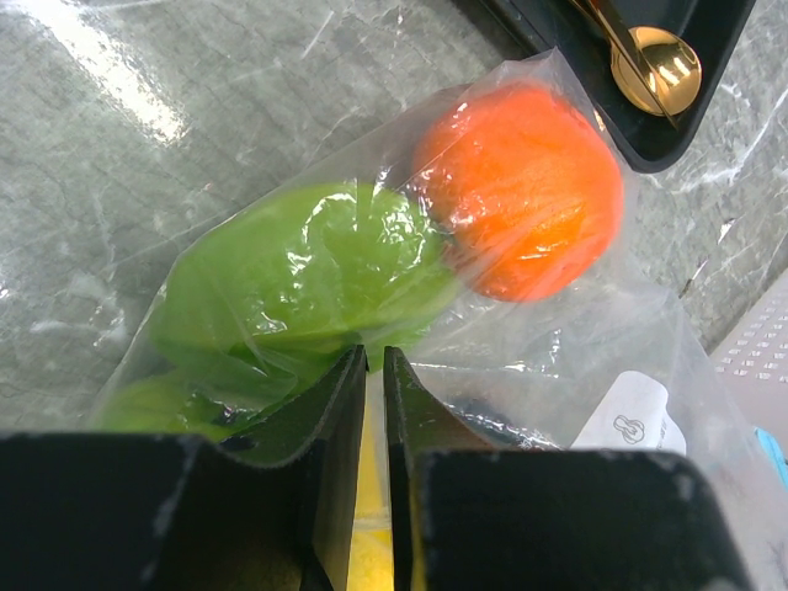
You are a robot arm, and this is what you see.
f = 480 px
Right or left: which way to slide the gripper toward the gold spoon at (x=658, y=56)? Right
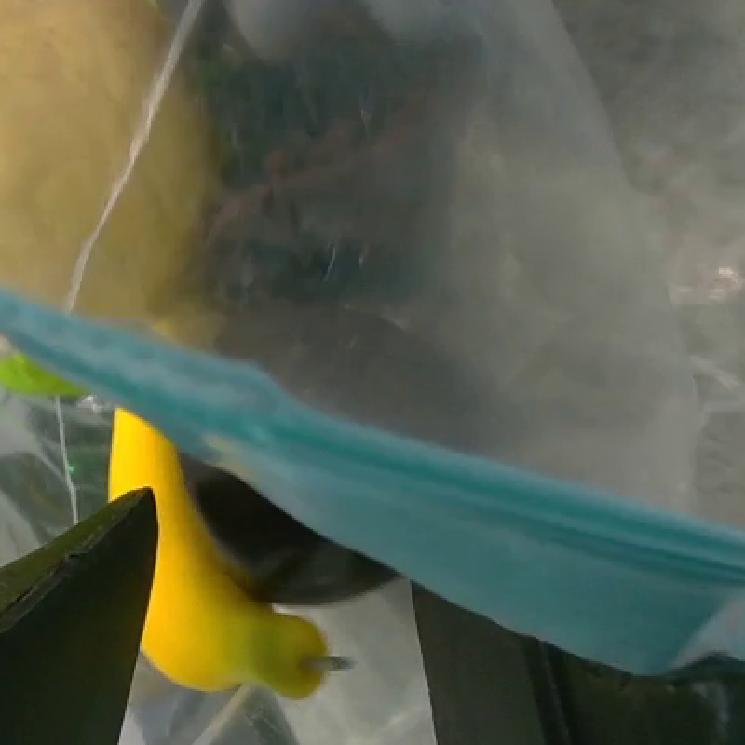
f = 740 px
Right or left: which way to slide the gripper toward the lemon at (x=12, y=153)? Left
